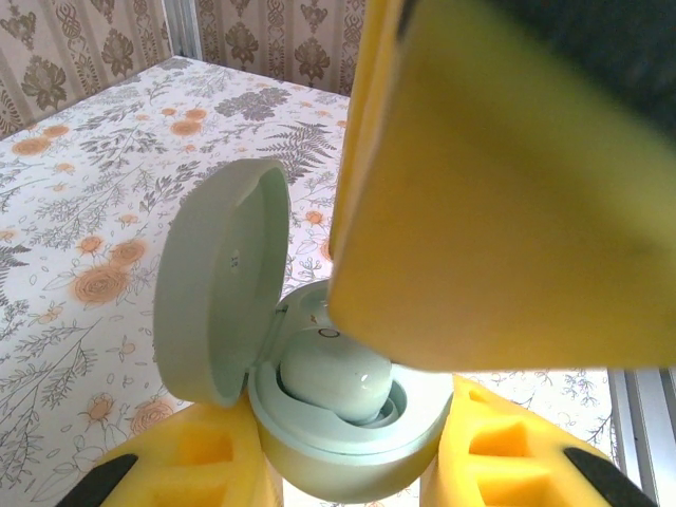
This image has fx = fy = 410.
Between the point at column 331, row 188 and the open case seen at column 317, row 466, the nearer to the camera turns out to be the open case seen at column 317, row 466.
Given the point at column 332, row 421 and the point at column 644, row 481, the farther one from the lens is the point at column 644, row 481.
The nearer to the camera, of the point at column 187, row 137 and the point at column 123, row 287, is the point at column 123, row 287.
